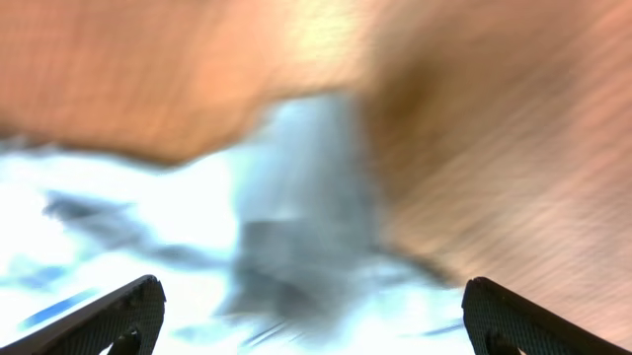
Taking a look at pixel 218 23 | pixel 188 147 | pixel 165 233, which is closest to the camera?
pixel 218 23

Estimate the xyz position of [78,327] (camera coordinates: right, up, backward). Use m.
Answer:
(-0.046, -0.030, -0.063)

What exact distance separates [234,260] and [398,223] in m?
0.088

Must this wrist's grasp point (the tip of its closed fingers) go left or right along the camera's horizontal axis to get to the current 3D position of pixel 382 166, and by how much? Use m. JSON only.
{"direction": "right", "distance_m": 0.029}

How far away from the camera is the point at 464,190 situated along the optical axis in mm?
129

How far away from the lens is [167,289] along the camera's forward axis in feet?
0.625

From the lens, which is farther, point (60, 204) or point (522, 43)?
point (60, 204)

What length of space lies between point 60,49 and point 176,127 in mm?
67

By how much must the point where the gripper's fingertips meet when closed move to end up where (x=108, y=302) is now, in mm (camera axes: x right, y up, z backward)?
(-47, 6, 22)

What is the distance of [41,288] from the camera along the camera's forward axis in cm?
22.1

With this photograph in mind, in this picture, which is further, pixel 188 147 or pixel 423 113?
pixel 188 147

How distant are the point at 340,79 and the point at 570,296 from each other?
5.19 inches

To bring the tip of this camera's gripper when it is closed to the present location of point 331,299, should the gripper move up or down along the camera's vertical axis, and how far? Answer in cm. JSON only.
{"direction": "down", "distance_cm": 2.8}

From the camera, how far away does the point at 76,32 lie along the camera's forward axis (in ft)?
0.476

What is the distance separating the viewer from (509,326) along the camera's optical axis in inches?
2.92

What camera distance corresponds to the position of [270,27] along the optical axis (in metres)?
0.125

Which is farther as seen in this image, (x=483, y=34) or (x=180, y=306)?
(x=180, y=306)

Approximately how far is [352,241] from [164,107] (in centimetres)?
10.7

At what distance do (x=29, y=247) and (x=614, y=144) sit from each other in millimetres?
313

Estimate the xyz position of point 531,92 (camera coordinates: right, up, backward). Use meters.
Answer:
(0.077, 0.029, -0.111)

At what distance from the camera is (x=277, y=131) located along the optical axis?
0.456 ft

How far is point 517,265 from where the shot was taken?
13.4 centimetres

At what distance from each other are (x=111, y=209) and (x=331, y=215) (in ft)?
0.414

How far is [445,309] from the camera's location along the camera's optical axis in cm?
14.9

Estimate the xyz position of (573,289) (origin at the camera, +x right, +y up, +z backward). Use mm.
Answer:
(108, -47, -132)

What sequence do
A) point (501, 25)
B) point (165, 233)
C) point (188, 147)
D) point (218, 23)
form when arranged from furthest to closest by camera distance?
point (165, 233) → point (188, 147) → point (218, 23) → point (501, 25)

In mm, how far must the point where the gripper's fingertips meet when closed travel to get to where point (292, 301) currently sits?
82
